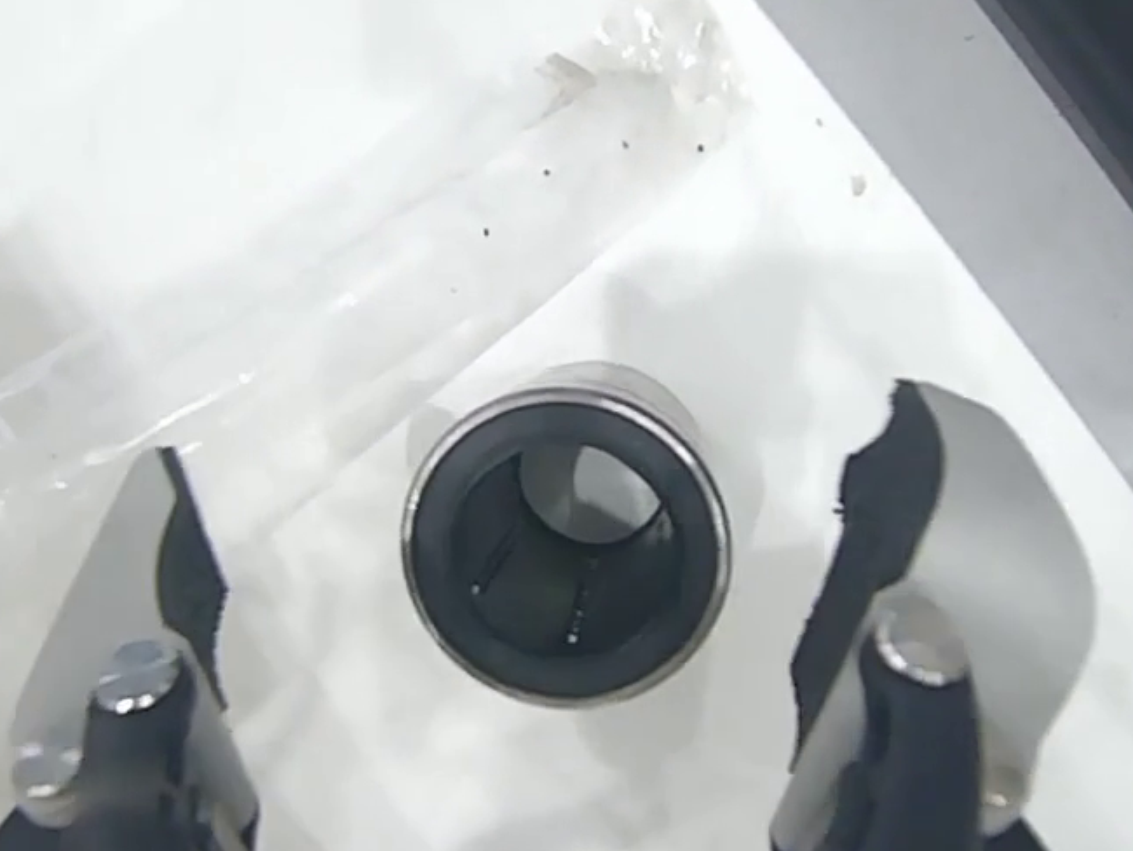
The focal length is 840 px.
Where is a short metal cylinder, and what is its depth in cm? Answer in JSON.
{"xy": [562, 611], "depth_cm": 14.8}
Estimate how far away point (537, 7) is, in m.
0.181
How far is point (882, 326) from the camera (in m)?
0.179
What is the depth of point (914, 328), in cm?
17.8
